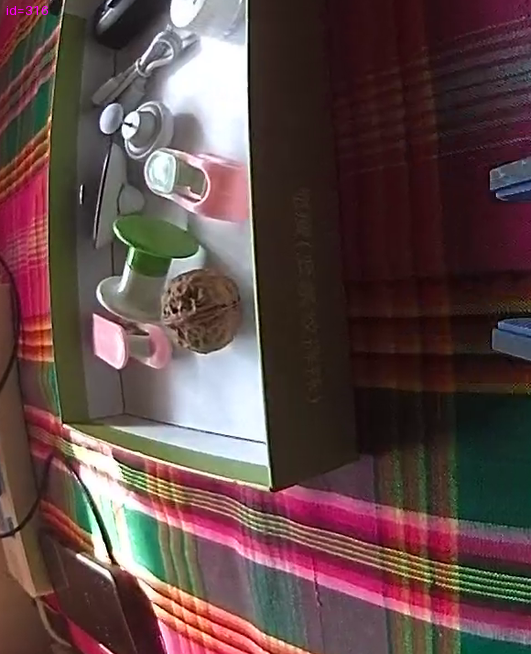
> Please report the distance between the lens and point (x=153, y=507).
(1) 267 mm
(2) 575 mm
1
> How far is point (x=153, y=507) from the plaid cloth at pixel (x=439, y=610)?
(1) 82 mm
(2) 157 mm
2
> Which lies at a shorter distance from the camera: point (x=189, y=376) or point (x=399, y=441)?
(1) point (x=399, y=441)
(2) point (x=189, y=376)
1
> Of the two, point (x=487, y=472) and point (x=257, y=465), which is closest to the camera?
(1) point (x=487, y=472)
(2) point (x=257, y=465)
1
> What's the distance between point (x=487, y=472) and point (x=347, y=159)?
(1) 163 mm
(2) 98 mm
2
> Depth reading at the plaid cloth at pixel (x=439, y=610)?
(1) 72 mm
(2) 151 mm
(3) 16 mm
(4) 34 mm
2
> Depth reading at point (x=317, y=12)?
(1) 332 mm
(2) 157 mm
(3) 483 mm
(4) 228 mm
2
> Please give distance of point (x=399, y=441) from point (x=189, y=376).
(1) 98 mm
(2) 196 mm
1
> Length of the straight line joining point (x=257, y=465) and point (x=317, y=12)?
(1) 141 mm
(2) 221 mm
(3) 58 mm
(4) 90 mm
1
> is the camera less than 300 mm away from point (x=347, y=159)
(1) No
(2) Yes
2
